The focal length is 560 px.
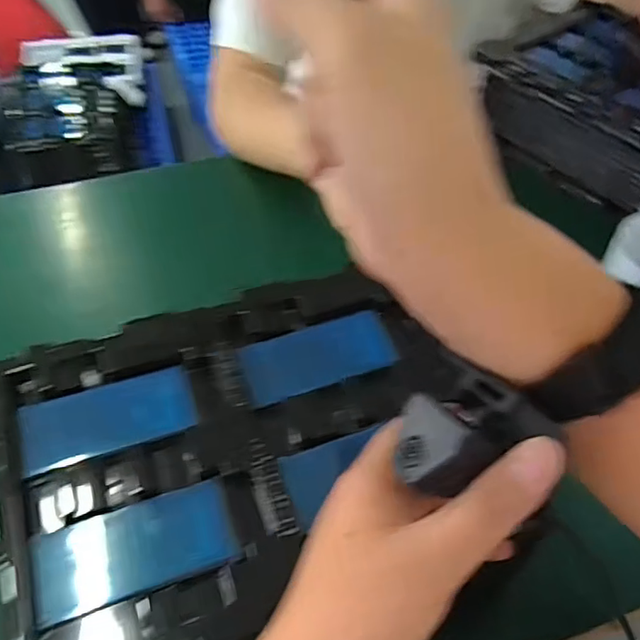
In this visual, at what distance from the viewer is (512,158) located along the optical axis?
0.694 metres

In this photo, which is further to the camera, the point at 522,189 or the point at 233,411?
the point at 522,189

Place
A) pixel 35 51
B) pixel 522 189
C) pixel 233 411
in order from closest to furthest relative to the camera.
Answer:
1. pixel 233 411
2. pixel 522 189
3. pixel 35 51

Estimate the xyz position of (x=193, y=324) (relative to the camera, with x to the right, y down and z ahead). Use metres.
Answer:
(-0.077, 0.010, 0.367)

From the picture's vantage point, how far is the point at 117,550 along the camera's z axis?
10.73 inches

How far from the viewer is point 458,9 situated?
2.716 ft

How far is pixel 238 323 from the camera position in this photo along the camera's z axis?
370 mm

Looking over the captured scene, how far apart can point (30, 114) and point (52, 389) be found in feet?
4.748

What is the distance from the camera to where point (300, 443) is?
0.310 meters

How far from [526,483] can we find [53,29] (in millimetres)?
2651

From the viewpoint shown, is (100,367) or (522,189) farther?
(522,189)

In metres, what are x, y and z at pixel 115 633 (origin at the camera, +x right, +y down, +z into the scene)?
(-0.095, 0.148, 0.244)

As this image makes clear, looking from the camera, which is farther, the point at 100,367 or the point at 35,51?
the point at 35,51

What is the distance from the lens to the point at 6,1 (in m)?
2.263

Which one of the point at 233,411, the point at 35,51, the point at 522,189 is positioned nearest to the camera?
the point at 233,411

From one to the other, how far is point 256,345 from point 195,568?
0.144 meters

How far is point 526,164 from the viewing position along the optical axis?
69.4 centimetres

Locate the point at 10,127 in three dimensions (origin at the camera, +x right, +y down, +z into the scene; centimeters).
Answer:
(-87.5, -50.6, 186.9)

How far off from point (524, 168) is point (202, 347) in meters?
0.497

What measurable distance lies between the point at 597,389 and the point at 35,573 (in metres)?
0.267

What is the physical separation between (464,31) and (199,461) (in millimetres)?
748

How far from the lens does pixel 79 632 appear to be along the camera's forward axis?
0.244 metres

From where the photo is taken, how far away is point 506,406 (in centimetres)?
18.8
